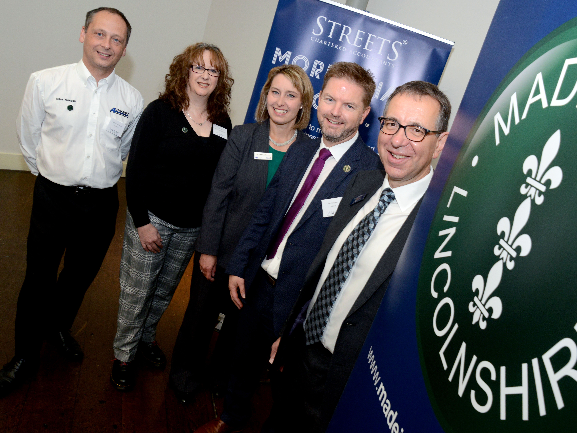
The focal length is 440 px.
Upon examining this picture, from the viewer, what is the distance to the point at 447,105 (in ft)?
4.76

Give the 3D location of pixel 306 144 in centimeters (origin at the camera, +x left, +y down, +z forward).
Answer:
(-9, -35, 216)

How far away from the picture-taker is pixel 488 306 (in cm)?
73

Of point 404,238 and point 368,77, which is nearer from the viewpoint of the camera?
point 404,238

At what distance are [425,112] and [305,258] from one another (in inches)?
32.8

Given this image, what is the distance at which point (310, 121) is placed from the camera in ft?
9.46

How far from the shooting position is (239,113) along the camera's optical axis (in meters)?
5.42

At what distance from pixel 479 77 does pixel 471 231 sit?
0.44 meters

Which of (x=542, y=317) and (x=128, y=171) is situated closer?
(x=542, y=317)

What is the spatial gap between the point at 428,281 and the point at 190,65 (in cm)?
174

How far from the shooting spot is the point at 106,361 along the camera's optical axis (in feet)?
8.66

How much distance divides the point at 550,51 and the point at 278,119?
1.60 meters

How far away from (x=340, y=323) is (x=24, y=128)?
72.2 inches

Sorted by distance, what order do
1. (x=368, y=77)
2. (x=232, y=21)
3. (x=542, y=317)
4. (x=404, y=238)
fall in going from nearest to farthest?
(x=542, y=317) → (x=404, y=238) → (x=368, y=77) → (x=232, y=21)

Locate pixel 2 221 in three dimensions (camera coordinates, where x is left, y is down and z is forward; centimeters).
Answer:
(244, 4, 394)

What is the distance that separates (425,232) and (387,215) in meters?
0.40

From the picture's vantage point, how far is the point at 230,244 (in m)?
2.31

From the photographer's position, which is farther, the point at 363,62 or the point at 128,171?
the point at 363,62

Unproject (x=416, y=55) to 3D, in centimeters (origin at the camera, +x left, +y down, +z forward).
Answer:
(-83, -104, 284)

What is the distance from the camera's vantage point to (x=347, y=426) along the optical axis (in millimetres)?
1260

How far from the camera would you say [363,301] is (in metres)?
1.42

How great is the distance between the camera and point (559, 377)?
0.55 meters

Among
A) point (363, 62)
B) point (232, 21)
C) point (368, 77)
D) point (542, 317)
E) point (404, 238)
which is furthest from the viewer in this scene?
point (232, 21)
